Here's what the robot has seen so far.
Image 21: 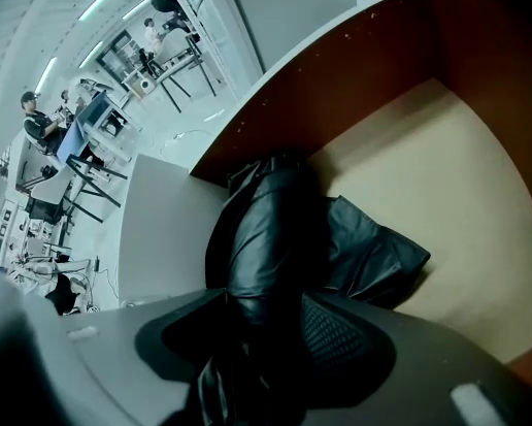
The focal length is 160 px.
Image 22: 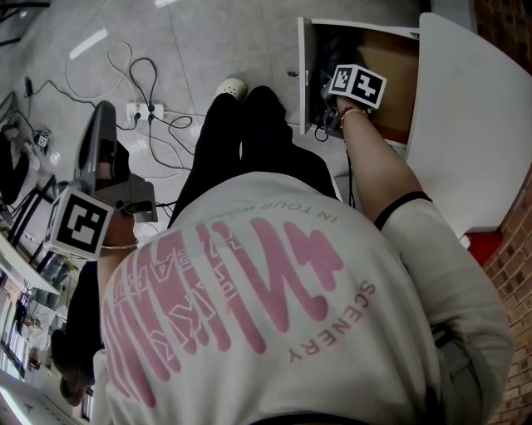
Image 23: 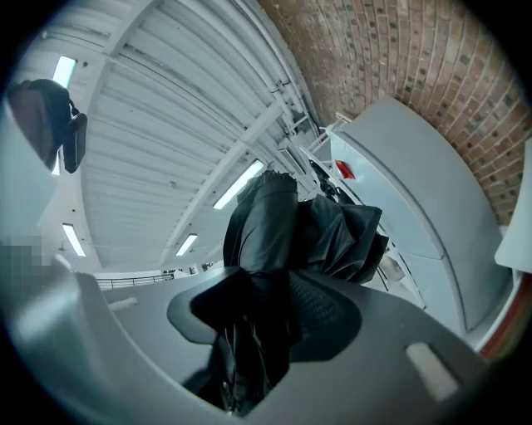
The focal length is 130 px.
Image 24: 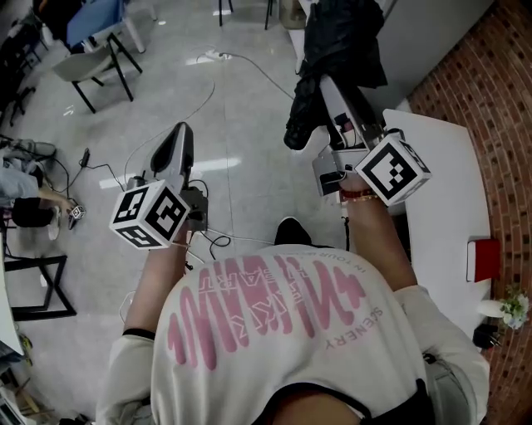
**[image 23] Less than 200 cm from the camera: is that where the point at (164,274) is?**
no

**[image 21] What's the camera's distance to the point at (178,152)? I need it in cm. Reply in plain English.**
Roughly 109.2 cm.

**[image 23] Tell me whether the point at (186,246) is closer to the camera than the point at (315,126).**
no

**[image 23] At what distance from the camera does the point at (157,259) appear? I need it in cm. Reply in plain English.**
Somewhere near 311.1 cm.

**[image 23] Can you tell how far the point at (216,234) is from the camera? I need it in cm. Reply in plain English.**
Close to 366.2 cm.

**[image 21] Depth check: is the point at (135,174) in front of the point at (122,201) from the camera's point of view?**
yes

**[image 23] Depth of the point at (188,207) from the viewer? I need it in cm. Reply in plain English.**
It's about 229.1 cm away.

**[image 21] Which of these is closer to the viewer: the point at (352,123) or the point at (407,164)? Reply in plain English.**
It looks like the point at (407,164) is nearer.

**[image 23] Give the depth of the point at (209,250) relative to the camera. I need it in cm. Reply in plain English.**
Estimated at 426.8 cm.

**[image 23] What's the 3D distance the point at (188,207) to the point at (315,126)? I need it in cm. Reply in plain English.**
Best guess: 275.7 cm.

